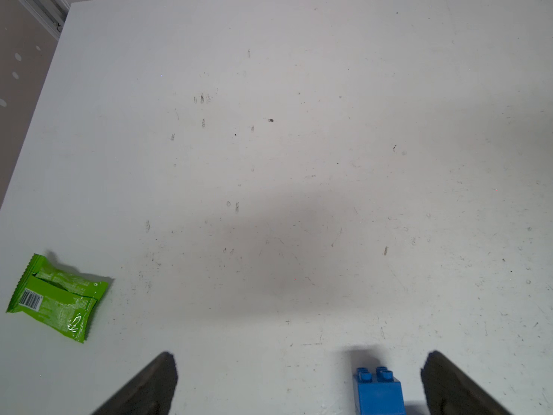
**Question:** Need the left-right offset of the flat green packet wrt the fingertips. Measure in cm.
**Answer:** 23 cm left to line up with the flat green packet.

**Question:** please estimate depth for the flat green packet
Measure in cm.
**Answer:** It's 24 cm away.

